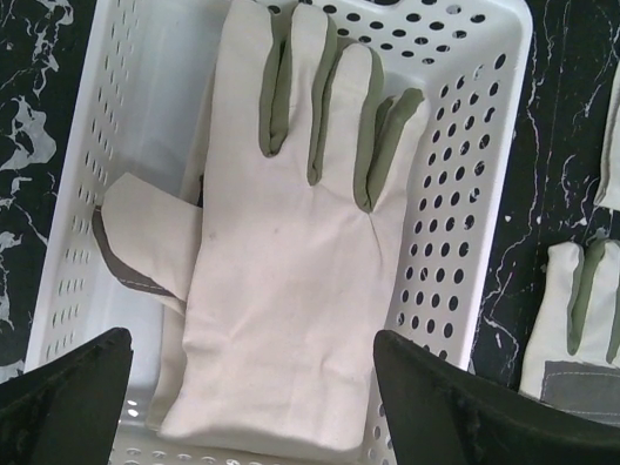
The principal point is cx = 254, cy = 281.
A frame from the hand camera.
Where is the glove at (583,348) located with respect to the camera? Answer as x, y, z in mm, with axes x right, y down, z forward.
(243, 49, 336)
